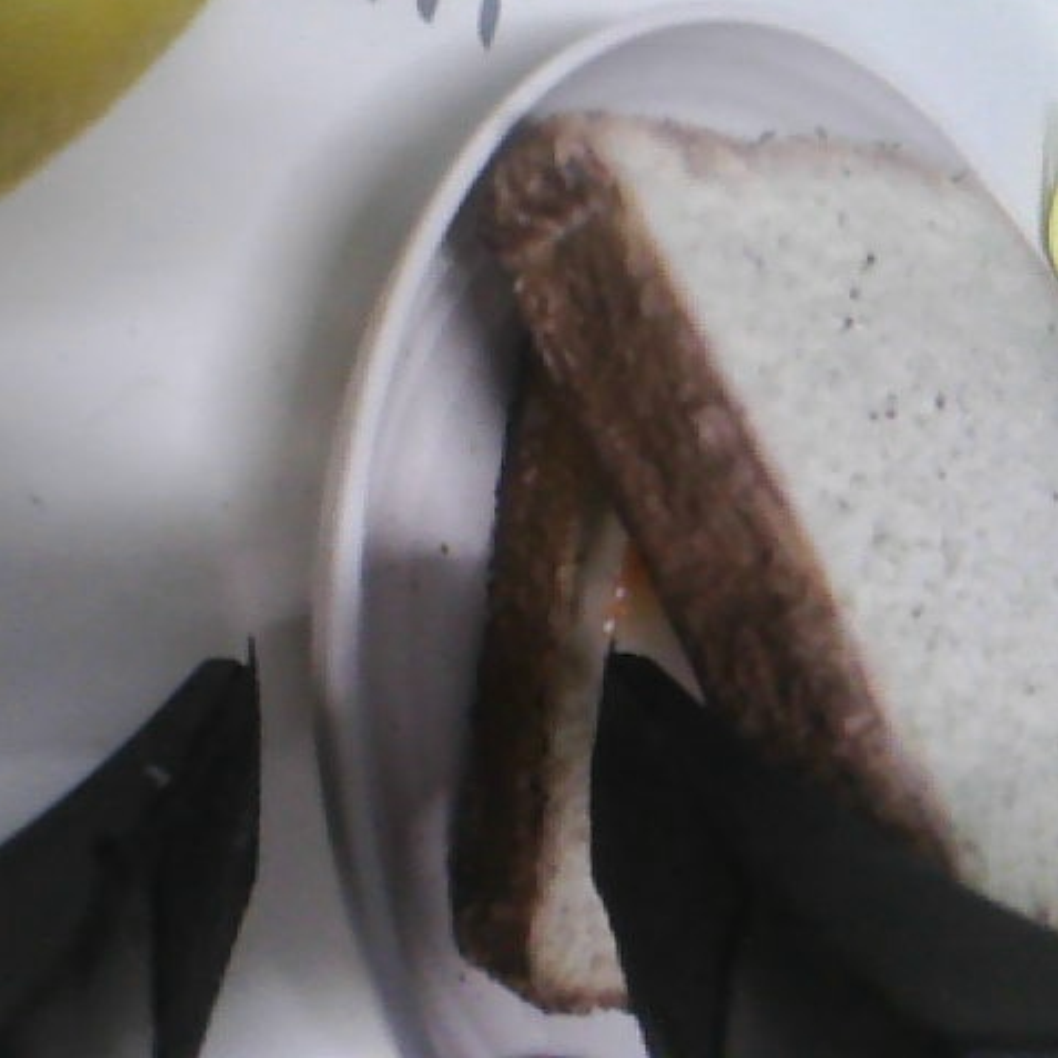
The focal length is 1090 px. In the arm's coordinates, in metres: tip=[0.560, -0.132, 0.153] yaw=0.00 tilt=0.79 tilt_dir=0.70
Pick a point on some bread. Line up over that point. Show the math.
Bread: at (830, 391)
Going straight down, the gripper lands at: (286, 760)
Error right in the picture ≈ 0.045 m
Error up in the picture ≈ 0.048 m
Picture right, in the arm's axes = (cos(yaw), sin(yaw)) = (cos(0.00), sin(0.00)) = (1.000, 0.000)
Picture up, in the arm's axes = (-sin(yaw), cos(yaw)) = (0.000, 1.000)
Move = error right * picture right + error up * picture up = 0.045 * (1.000, 0.000) + 0.048 * (0.000, 1.000) = (0.045, 0.048) m
New position = tip + move = (0.560, -0.132) + (0.045, 0.048) = (0.605, -0.084) m
Length of the move = sqrt(0.045^2 + 0.048^2) = 0.066 m
Lined up already (within 0.02 m)? 0.066 >= 0.02, so no
